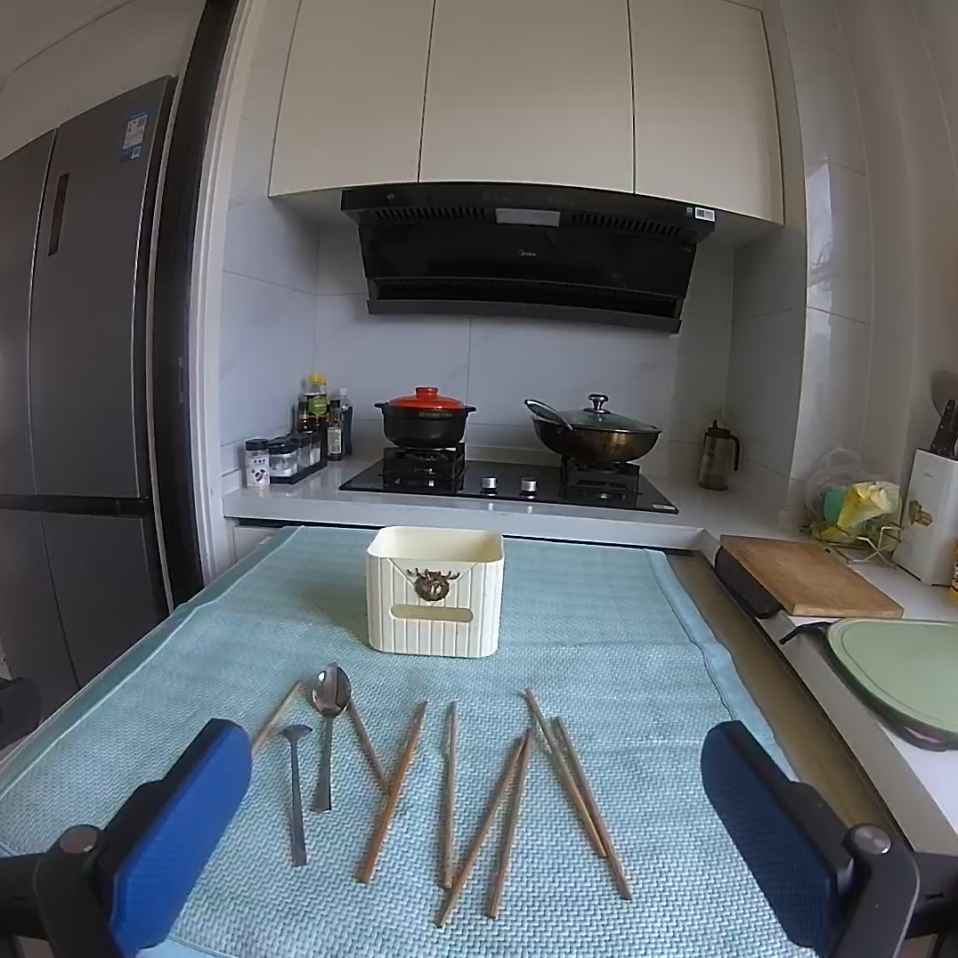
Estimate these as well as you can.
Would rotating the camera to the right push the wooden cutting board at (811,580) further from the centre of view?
no
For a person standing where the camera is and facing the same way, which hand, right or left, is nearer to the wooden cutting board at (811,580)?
right
